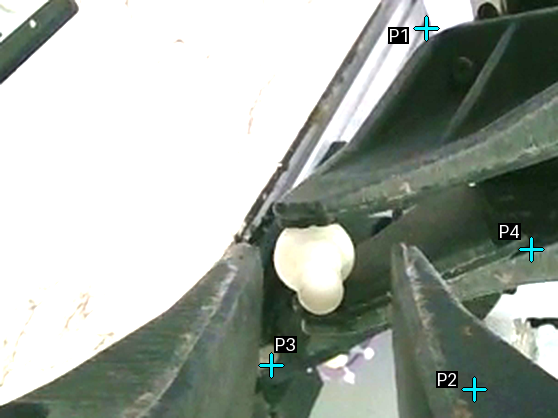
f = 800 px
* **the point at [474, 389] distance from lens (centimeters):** 8.0
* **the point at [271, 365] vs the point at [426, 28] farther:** point at [426, 28]
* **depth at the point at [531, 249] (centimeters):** 16.0
